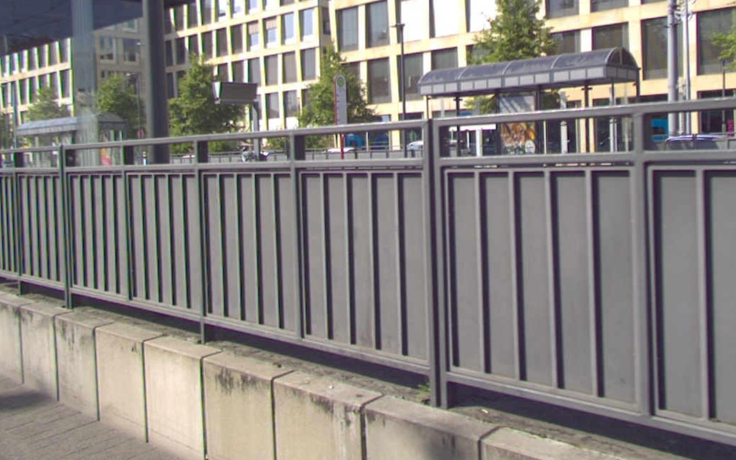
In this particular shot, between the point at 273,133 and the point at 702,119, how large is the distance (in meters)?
72.5

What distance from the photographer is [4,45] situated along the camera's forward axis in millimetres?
9358

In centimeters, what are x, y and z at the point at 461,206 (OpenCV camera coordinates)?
(209, -50, 1558)

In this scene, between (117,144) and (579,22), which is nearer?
(117,144)

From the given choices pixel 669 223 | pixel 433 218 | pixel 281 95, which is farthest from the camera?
pixel 281 95

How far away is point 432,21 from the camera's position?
43.7 meters

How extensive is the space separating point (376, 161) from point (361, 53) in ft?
152

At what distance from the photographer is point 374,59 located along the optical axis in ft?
153

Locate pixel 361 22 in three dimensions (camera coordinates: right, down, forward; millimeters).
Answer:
(-425, -13614, 47290)

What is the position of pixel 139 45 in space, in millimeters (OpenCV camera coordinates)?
(-1215, -961, 3812)

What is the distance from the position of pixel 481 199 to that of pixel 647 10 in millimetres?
24216

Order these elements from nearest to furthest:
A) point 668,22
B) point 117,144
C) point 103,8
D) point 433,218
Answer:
point 117,144 → point 103,8 → point 433,218 → point 668,22

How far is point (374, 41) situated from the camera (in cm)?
4727

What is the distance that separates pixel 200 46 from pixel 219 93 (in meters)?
57.1

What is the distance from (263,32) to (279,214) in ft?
188

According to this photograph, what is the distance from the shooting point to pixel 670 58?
1084 inches

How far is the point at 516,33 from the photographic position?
3151cm

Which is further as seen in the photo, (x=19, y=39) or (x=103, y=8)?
(x=19, y=39)

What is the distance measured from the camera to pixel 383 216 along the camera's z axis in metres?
15.9

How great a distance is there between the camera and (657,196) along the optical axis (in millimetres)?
1829

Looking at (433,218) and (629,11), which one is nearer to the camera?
(433,218)

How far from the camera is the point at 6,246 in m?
7.21

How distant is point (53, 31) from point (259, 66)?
65.5 metres
